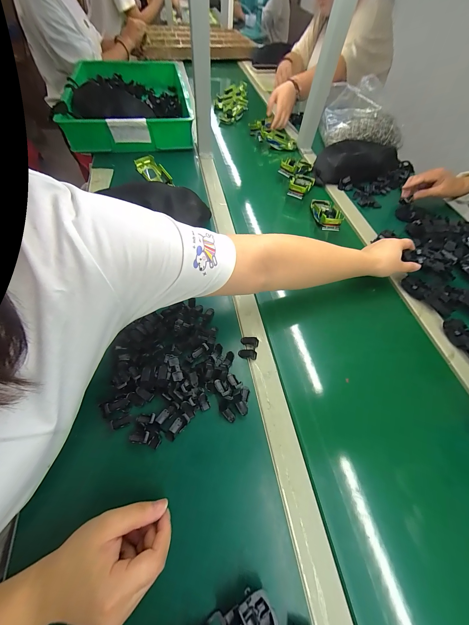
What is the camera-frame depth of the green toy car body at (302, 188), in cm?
62.0
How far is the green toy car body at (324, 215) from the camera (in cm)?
56.3
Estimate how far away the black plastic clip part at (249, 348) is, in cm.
36.7
